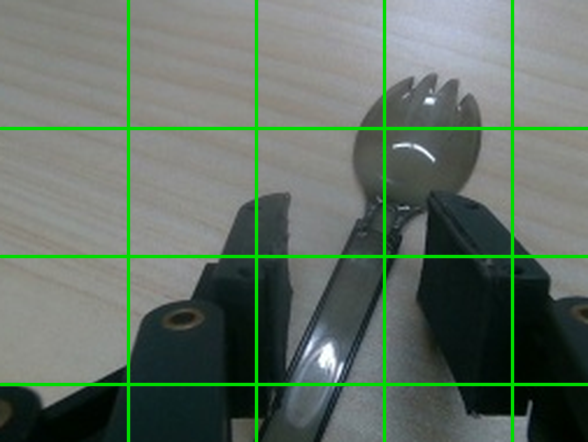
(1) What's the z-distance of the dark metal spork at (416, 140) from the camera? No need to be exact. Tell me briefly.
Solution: Looks like 13 centimetres.
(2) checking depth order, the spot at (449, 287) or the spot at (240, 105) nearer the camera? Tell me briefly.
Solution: The spot at (449, 287) is the nearer one.
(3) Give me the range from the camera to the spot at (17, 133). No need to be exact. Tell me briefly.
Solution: About 14 centimetres from the camera.
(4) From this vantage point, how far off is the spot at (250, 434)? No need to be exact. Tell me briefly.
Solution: Its depth is about 10 centimetres.
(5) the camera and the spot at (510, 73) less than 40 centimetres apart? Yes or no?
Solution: Yes.
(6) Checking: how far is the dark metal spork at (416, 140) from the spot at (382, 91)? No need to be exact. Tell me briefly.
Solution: Estimated: 2 centimetres.
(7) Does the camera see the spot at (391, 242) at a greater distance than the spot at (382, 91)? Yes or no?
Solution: No.
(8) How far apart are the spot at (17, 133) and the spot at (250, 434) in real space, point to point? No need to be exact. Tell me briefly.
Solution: It's about 10 centimetres.
